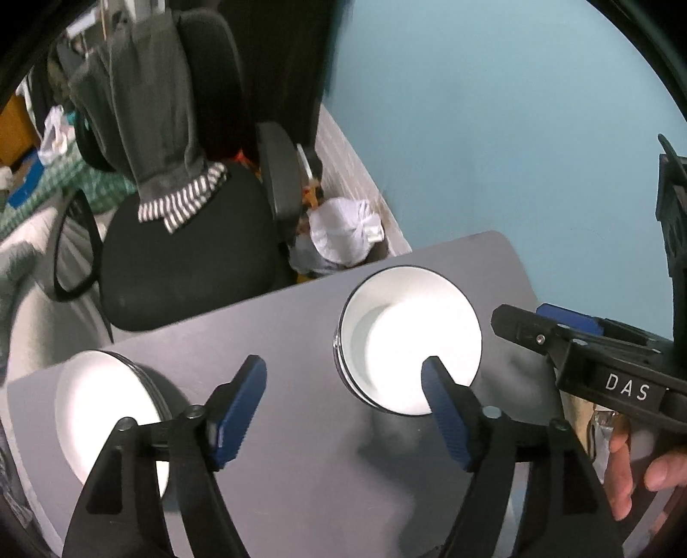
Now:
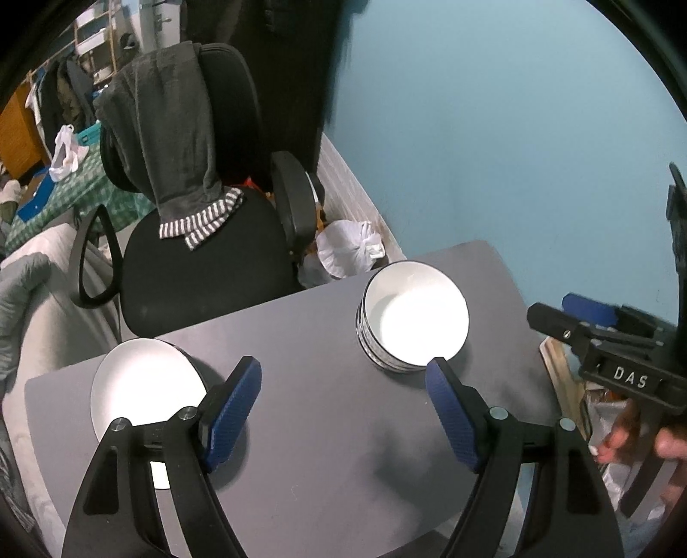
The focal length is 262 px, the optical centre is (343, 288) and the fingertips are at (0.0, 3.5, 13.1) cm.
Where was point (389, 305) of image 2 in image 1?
[378, 314]
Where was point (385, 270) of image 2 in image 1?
[376, 277]
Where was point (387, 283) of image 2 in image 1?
[379, 292]
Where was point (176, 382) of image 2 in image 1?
[131, 395]
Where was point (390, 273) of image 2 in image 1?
[381, 281]
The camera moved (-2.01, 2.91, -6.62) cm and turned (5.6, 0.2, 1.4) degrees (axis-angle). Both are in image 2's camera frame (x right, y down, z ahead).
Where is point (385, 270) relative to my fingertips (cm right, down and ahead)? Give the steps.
In image 1: (376, 277)
Lens distortion: small
With the camera's turn undone = (376, 277) rotated by (-5.6, -0.2, -1.4) degrees = (375, 302)
Shift in y = 302 - 270 = 32 px
Pixels from centre = 302 - 288 = 14 px
Depth = (focal length · move down - pixels from centre · move ahead) / shift = (262 · 2.91 - 14 · (-6.62)) / 32 = (762.42 - (-92.68)) / 32 = 855.1 / 32 = 26.7 cm
Right of the camera = (x - centre x) · depth / focal length = (385 - 343) · 26.7 / 262 = 4.3 cm
Down from the camera = (y - centre y) · depth / focal length = (270 - 288) · 26.7 / 262 = -1.8 cm
Offset = (right, down, depth) - fingertips = (4.3, -1.8, 26.7) - (0.0, 3.5, 13.1) = (4.3, -5.3, 13.6) cm
Would closing now pinch that exact spot? no
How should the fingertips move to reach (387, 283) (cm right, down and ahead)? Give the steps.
In image 1: (379, 292)
Lens distortion: small
With the camera's turn undone = (379, 292) rotated by (-5.6, -0.2, -1.4) degrees = (379, 317)
Shift in y = 317 - 283 = 34 px
Pixels from centre = 317 - 288 = 29 px
Depth = (focal length · move down - pixels from centre · move ahead) / shift = (262 · 2.91 - 29 · (-6.62)) / 34 = (762.42 - (-191.98)) / 34 = 954.4 / 34 = 28.1 cm
Right of the camera = (x - centre x) · depth / focal length = (387 - 343) · 28.1 / 262 = 4.7 cm
Down from the camera = (y - centre y) · depth / focal length = (283 - 288) · 28.1 / 262 = -0.5 cm
Offset = (right, down, depth) - fingertips = (4.7, -0.5, 28.1) - (0.0, 3.5, 13.1) = (4.7, -4.0, 15.0) cm
Would closing now pinch that exact spot? no
